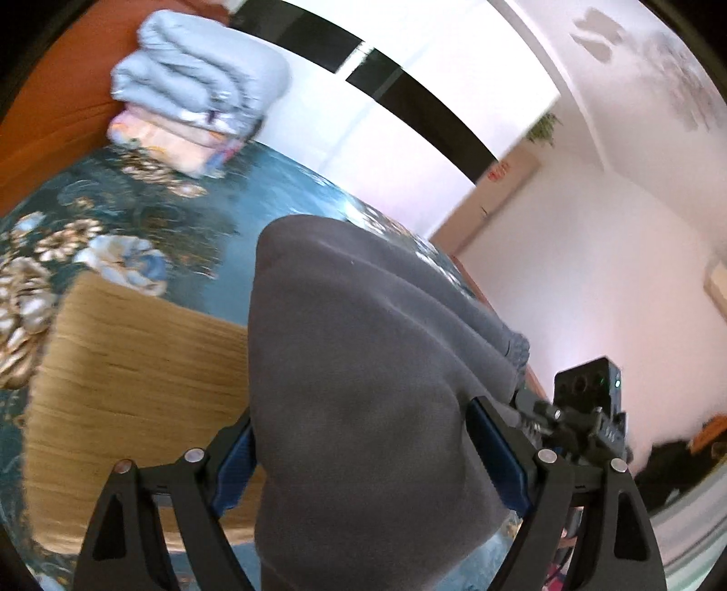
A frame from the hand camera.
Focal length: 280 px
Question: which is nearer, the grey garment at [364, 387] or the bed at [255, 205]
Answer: grey garment

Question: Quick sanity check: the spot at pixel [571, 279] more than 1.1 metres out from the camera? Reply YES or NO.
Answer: YES

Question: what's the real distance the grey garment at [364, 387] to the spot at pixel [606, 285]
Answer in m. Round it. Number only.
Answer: 2.7

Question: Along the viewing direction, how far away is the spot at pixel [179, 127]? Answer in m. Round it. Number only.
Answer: 0.5

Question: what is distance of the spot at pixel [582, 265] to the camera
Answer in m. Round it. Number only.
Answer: 2.0

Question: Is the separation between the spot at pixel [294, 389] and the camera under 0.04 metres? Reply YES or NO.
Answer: NO

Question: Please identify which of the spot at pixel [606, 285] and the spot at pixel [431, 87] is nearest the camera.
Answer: spot at pixel [431, 87]

